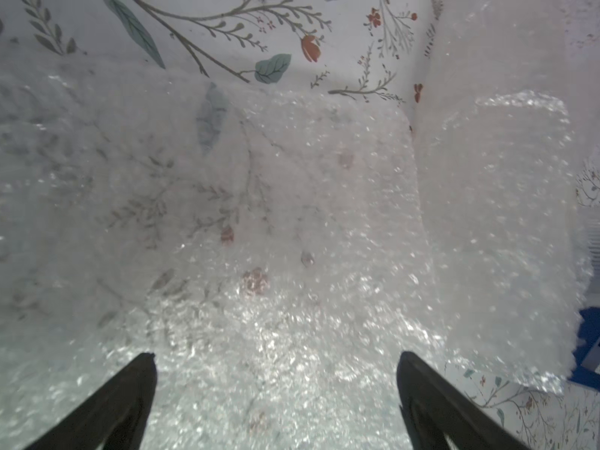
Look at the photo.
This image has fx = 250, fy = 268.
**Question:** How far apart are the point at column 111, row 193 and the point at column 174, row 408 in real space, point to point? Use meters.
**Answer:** about 0.104 m

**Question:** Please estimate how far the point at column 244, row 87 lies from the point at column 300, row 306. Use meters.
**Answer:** about 0.129 m

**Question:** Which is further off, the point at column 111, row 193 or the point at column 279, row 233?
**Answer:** the point at column 279, row 233

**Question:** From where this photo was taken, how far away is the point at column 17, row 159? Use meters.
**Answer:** about 0.096 m

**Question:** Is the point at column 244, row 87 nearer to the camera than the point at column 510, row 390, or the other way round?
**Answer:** the point at column 244, row 87

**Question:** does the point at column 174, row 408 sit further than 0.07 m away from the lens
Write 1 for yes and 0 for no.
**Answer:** 1

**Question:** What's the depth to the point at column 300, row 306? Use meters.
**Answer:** about 0.159 m

